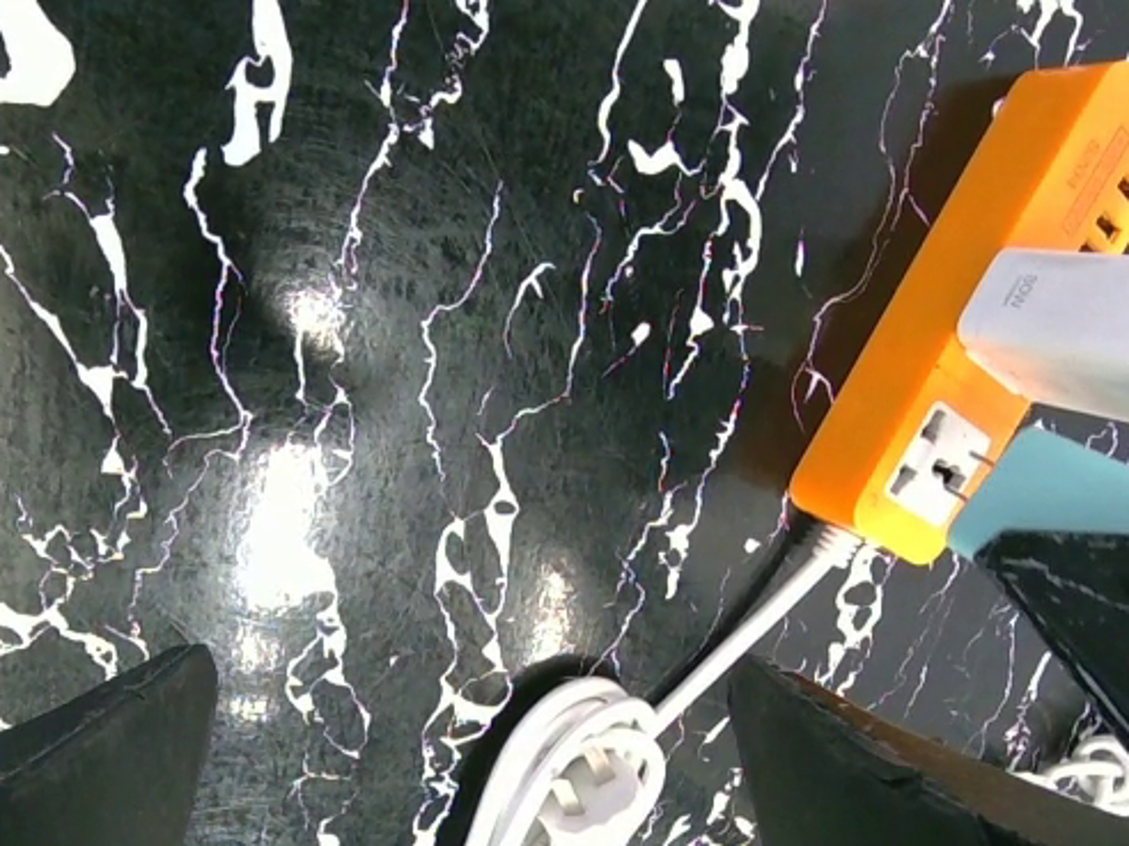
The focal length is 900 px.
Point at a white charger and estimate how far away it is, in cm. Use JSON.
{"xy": [1104, 342], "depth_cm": 23.1}
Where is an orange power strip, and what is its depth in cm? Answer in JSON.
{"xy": [990, 253], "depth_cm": 27.1}
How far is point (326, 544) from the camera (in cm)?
25.2
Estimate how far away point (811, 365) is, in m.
0.294
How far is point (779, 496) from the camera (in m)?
0.309
